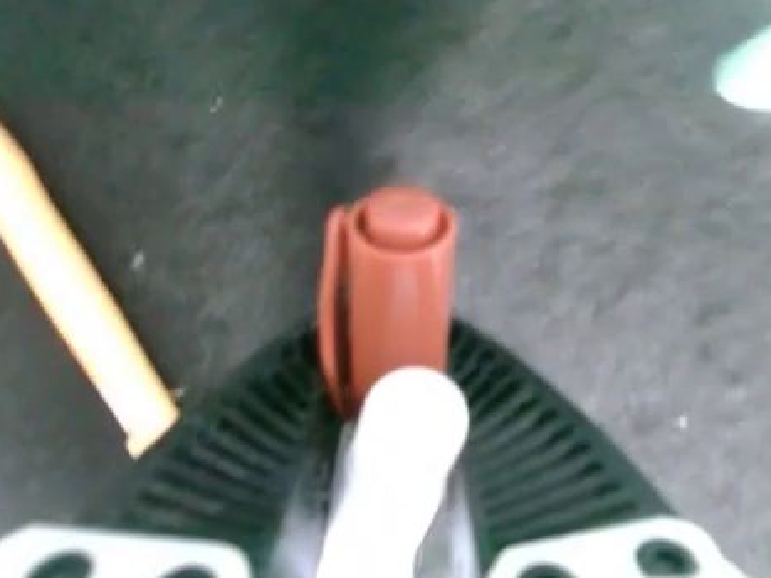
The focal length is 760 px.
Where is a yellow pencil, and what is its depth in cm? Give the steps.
Position in the image: (46, 266)
Endpoints: (27, 282), (82, 248)
Apparent span = sqrt((82 - 27)^2 + (282 - 248)^2) = 65 px
Physical span ≈ 1.4 cm
Depth = focal length * physical span / apparent span = 760 * 1.4 / 65 = 16.4 cm
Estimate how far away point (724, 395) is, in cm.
19.1
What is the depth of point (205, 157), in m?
0.17
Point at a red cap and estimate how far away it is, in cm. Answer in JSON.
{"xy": [388, 273], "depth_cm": 10.1}
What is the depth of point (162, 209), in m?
0.17
